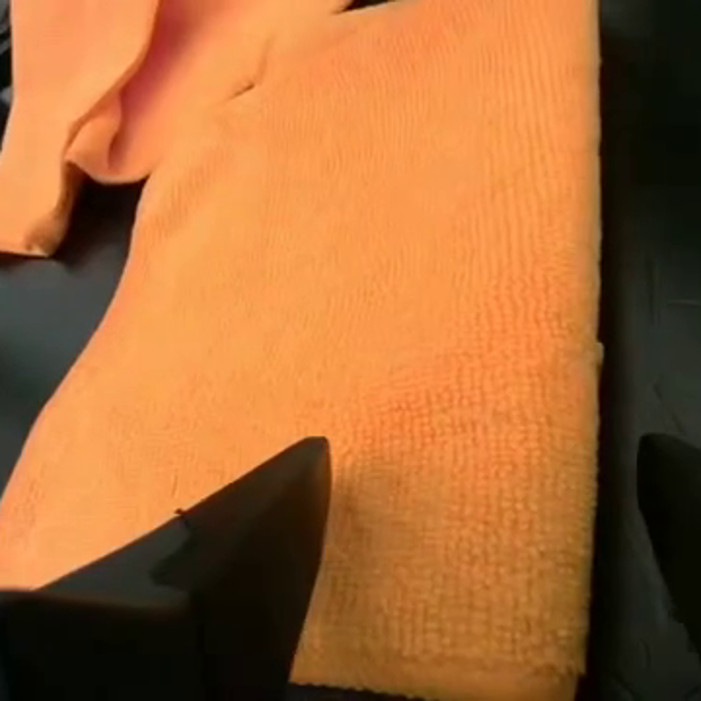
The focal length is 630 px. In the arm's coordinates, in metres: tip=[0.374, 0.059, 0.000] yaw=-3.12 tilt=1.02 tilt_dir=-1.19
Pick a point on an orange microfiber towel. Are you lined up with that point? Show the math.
Orange microfiber towel: pixel (355, 300)
Where the gripper would land if it went straight down: (492, 470)
Error right in the picture ≈ -0.034 m
Error up in the picture ≈ 0.050 m
Picture right, in the arm's axes = (cos(yaw), sin(yaw)) = (cos(-3.12), sin(-3.12)) = (-1.000, -0.022)
Picture up, in the arm's axes = (-sin(yaw), cos(yaw)) = (0.022, -1.000)
Move = error right × picture right + error up × picture up = -0.034 × (-1.000, -0.022) + 0.050 × (0.022, -1.000) = (0.035, -0.049) m
Target = tip + move = (0.374, 0.059) + (0.035, -0.049) = (0.409, 0.010) m
Length of the move = √(0.035² + (-0.049)²) = 0.060 m
Lined up (within 0.02 m)? 0.060 ≥ 0.02, so no
